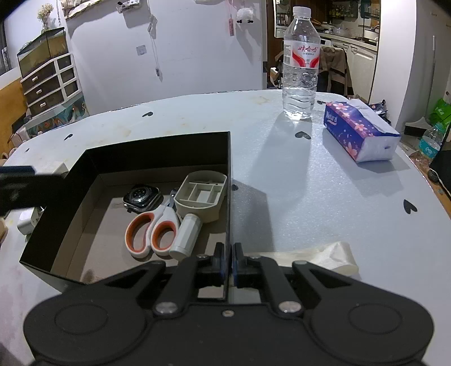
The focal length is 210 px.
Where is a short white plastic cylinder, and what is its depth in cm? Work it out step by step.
Position in the image: (185, 237)
Edge pixels: (176, 233), (195, 242)
Size in pixels = √((195 - 176)² + (242 - 233)²) = 21 px
Physical size ≈ 1.9 cm
Depth = focal length × physical size / size in pixels = 210 × 1.9 / 21 = 19.0 cm
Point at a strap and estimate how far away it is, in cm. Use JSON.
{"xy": [142, 197], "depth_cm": 23.3}
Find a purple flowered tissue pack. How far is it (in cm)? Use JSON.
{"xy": [357, 132], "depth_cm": 25.0}
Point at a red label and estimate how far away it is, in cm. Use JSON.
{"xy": [301, 61], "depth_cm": 29.2}
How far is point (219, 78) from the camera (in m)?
1.043
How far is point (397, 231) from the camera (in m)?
0.187
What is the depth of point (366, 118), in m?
0.265
